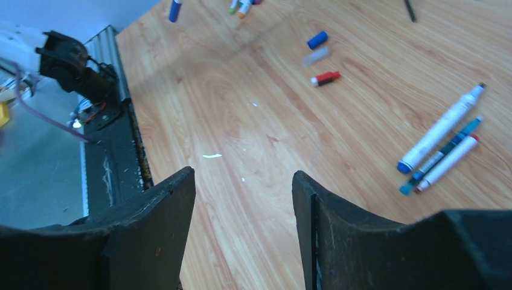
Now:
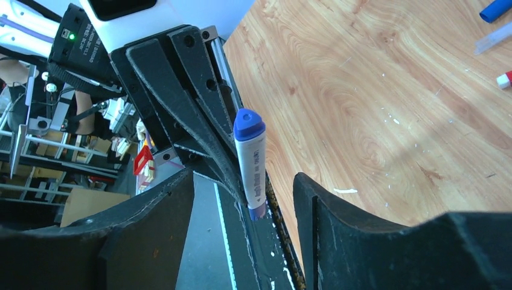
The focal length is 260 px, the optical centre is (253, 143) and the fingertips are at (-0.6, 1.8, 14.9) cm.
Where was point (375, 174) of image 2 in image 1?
[236, 142]
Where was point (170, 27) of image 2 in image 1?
out of view
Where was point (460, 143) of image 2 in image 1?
[290, 118]
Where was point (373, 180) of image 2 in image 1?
[234, 146]
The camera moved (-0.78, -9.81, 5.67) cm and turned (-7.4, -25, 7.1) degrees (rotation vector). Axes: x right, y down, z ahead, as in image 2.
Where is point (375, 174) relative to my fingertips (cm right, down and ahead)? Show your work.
Same point in image 1: (236, 142)
Lens distortion: small
Corrected for the turn = (236, 142) rotated by (7.4, 25, -7.1) degrees = (352, 101)
Disparity in y = 101 - 174 = -73 px
Pixels from centre = 101 - 143 = -42 px
Depth = (focal length · move down - pixels from centre · move ahead) / disparity = (260 · (-9.81) - (-42) · 5.67) / (-73) = (-2550.6 - (-238.14)) / (-73) = -2312.46 / (-73) = 31.7 cm
Right of the camera = (x - centre x) · depth / focal length = (375 - 253) · 31.7 / 260 = 14.9 cm
Down from the camera = (y - centre y) · depth / focal length = (174 - 143) · 31.7 / 260 = 3.8 cm
From the fingertips = (right, down, depth) - fingertips = (14.9, 3.8, 31.7) - (-0.6, 1.8, 14.9) = (15.5, 2.0, 16.8) cm
Between the fingers? no
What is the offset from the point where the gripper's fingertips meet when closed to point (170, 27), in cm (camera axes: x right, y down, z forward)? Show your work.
Same point in image 1: out of view, so can't triangulate
Estimated depth ≈ 17.6 cm
Right of the camera = (x - centre x) · depth / focal length = (170 - 253) · 17.6 / 260 = -5.6 cm
Down from the camera = (y - centre y) · depth / focal length = (27 - 143) · 17.6 / 260 = -7.9 cm
From the fingertips = (right, down, depth) - fingertips = (-5.6, -7.9, 17.6) - (-0.6, 1.8, 14.9) = (-5.0, -9.7, 2.7) cm
Between the fingers? no
